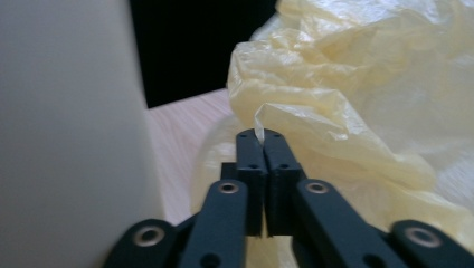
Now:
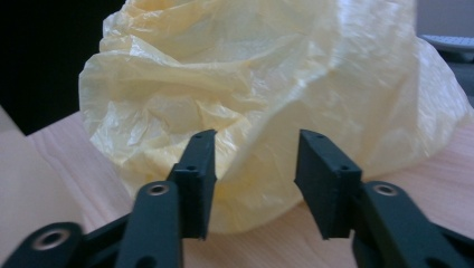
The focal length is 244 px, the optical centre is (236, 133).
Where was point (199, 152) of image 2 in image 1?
on the gripper
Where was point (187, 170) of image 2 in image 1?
on the gripper
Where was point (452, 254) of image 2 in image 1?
on the gripper
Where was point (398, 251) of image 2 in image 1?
on the gripper
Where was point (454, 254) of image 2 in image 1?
on the gripper
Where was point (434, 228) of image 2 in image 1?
on the gripper
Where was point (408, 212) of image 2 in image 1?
on the gripper
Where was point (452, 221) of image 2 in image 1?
out of view
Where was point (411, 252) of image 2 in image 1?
on the gripper
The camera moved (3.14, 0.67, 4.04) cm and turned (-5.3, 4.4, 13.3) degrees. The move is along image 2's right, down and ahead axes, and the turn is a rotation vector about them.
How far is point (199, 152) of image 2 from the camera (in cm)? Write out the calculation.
In image 1: it moves with the camera, so can't triangulate
Depth ~ 8.8 cm
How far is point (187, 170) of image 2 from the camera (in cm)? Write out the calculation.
In image 1: it moves with the camera, so can't triangulate
Depth ~ 7.5 cm
